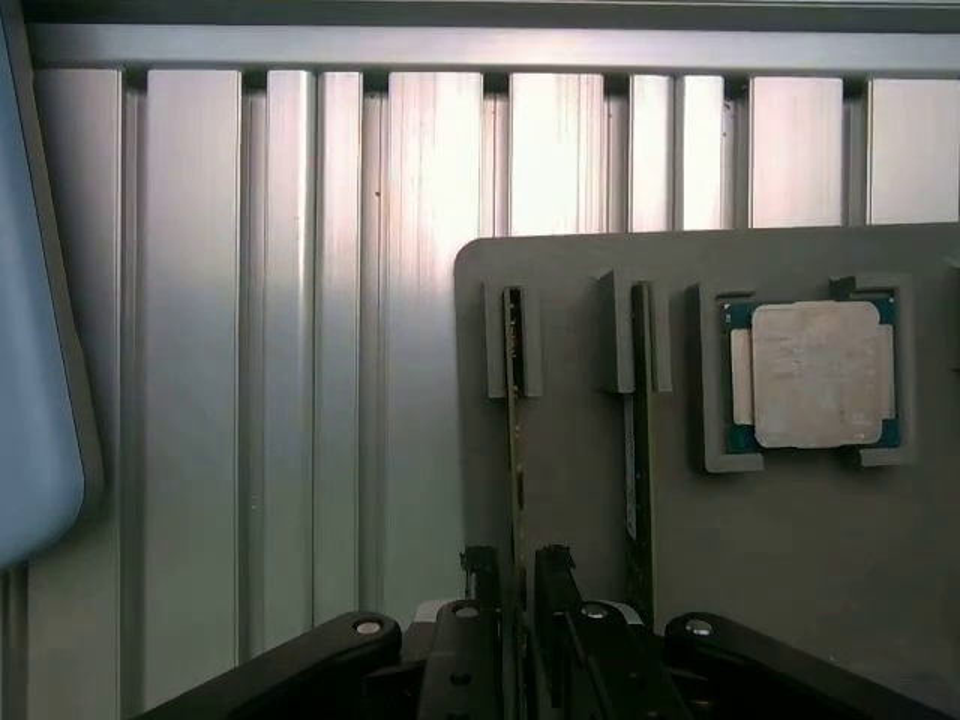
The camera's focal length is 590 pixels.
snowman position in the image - No snowman in view.
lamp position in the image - Not in this picture.
